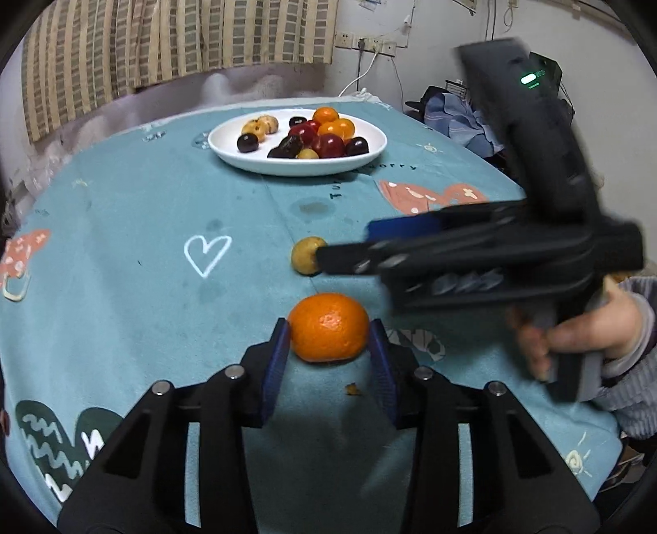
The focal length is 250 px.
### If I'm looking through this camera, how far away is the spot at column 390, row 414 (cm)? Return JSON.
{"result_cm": 7.1}

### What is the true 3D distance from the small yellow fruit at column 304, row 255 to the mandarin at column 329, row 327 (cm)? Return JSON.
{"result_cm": 6.7}

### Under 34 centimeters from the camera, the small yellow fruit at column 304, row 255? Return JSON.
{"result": true}

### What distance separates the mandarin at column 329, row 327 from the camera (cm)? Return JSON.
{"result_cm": 12.1}

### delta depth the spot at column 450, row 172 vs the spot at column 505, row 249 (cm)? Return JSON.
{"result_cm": 25.7}

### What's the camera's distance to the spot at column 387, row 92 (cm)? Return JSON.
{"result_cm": 109.4}

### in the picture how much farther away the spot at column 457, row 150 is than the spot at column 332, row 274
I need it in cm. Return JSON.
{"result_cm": 26.8}

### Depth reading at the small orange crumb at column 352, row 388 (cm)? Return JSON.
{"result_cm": 12.5}

